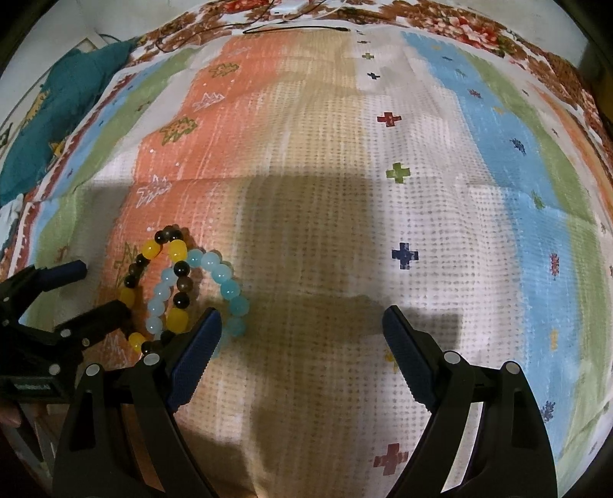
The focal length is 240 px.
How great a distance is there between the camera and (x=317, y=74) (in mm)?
214

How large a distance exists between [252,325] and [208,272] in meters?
0.042

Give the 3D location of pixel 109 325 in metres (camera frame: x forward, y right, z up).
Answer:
(0.103, -0.123, -0.047)

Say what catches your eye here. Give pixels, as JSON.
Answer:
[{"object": "floral sheet", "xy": [459, 23]}]

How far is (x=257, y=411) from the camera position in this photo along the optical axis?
0.334 feet

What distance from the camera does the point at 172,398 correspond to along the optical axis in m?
0.058

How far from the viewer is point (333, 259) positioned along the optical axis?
12.9 cm

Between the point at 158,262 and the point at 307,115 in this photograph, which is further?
the point at 307,115

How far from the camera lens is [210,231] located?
5.60 inches

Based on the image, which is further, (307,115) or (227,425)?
(307,115)

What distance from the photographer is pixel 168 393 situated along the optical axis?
5.7 cm

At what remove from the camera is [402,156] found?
5.84 inches

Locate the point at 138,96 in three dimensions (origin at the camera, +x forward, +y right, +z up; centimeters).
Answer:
(26.2, -28.9, 26.6)

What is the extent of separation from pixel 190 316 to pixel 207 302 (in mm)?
15

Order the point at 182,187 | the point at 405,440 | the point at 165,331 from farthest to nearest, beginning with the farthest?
1. the point at 182,187
2. the point at 165,331
3. the point at 405,440

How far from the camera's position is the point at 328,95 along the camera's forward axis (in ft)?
0.597

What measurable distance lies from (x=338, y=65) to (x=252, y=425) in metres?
0.351

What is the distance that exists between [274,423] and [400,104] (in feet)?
0.831
